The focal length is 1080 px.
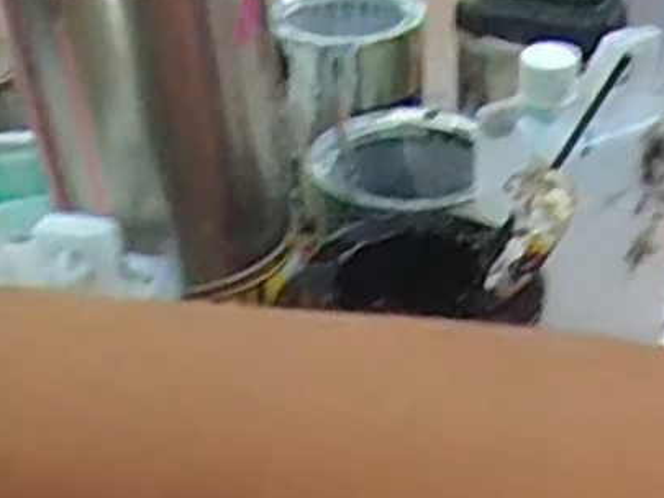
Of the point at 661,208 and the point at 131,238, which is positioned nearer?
the point at 131,238

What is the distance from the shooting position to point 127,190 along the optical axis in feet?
1.525

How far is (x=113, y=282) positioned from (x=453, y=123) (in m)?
0.259

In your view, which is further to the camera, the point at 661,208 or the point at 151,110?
the point at 661,208

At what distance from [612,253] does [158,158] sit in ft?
0.731

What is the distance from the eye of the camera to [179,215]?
48.4 cm

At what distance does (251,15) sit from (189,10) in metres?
0.028

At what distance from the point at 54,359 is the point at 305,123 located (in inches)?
23.46

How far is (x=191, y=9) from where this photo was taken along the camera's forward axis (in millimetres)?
436

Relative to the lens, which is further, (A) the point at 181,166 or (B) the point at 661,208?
(B) the point at 661,208

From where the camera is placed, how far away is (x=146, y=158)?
0.462 meters

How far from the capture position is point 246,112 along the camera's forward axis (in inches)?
19.02

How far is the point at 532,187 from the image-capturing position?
1.518ft

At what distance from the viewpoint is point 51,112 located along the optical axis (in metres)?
0.455

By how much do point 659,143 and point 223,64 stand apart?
8.18 inches

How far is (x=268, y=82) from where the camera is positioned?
1.600 feet

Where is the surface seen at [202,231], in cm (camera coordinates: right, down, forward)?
(-5.7, -0.7, 49.0)

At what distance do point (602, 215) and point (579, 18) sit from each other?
220mm

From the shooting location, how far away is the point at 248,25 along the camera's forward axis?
0.458 meters

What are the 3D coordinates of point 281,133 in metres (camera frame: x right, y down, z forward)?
(-0.034, -0.079, 0.757)

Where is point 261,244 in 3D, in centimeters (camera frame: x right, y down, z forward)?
(-3.3, -0.2, 51.3)
